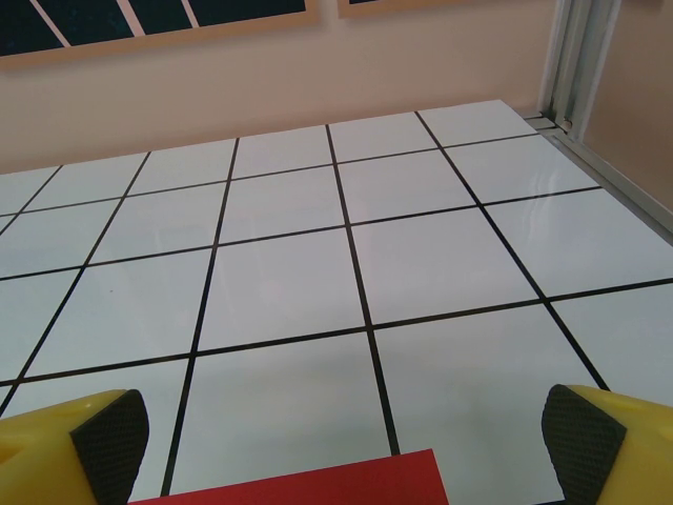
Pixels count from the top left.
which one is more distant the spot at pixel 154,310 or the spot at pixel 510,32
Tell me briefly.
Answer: Farther: the spot at pixel 510,32
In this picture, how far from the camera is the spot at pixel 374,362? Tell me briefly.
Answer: The spot at pixel 374,362 sits about 0.215 metres away.
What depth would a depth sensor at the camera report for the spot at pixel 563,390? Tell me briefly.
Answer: Approximately 0.086 metres.
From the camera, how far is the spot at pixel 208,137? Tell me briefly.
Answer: Around 0.467 metres.
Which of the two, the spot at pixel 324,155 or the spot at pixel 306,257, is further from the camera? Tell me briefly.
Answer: The spot at pixel 324,155 is deeper.
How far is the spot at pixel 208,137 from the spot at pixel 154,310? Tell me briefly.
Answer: Best guess: 0.267 metres.
